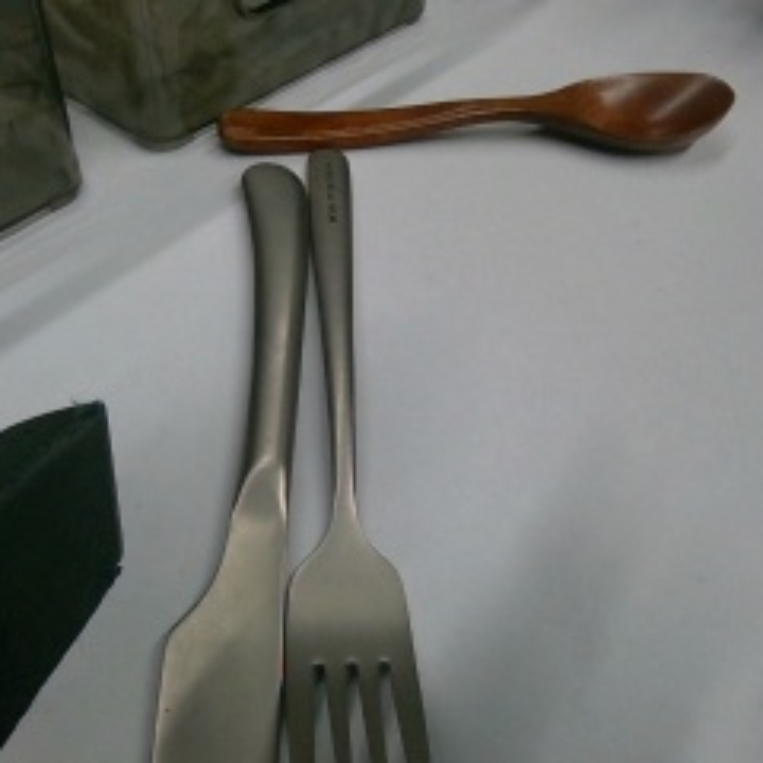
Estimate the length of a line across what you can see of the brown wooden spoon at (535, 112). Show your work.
Actual size ≈ 17.3 cm
Endpoints: (227, 112), (726, 112)
Size in pixels = 726 - 227 = 499 px
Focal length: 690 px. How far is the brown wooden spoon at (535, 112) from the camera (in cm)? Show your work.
Depth = focal length × actual size / size in pixels = 690 × 17.3 / 499 = 23.9 cm
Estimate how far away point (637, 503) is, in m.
0.158
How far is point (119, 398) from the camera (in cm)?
15.7
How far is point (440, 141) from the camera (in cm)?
23.7
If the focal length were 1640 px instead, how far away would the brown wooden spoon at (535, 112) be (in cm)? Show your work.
Depth = focal length × actual size / size in pixels = 1640 × 17.3 / 499 = 56.9 cm
